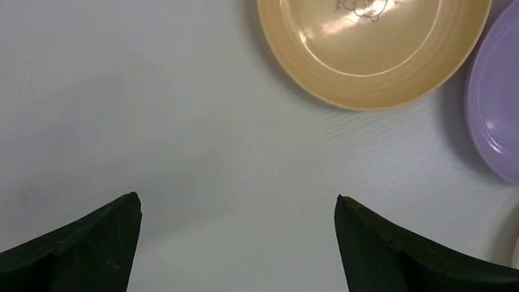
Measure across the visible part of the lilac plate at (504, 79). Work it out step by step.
True size ≈ 14.9 cm
Opposite edges: (503, 13), (503, 176)
Size in pixels = 176 − 13 = 163 px
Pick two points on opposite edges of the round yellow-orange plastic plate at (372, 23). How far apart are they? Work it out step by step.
True size ≈ 18.7 cm
Opposite edges: (263, 26), (483, 26)
Size in pixels = 483 − 263 = 220 px
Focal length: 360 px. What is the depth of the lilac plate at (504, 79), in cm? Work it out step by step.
Distance from the camera = focal length × true size / size in pixels = 360 × 14.9 / 163 = 32.9 cm
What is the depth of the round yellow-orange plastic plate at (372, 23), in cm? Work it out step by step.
Distance from the camera = focal length × true size / size in pixels = 360 × 18.7 / 220 = 30.6 cm
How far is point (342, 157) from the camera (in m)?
0.34
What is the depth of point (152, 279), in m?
0.35
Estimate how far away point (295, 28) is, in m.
0.30
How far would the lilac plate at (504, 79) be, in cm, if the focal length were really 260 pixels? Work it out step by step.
Distance from the camera = focal length × true size / size in pixels = 260 × 14.9 / 163 = 23.8 cm
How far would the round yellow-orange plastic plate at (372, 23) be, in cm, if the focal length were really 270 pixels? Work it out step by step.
Distance from the camera = focal length × true size / size in pixels = 270 × 18.7 / 220 = 22.9 cm
